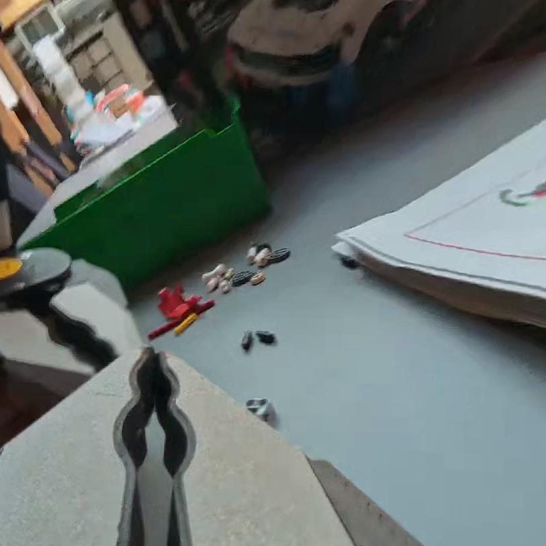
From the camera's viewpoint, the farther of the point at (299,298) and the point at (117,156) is the point at (117,156).
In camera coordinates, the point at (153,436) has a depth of 30.4 cm.
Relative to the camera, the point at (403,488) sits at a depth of 20.2 cm.
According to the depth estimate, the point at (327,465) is 9.4 cm from the camera.
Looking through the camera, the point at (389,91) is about 72.8 cm away.
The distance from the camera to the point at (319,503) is 8.3 cm.
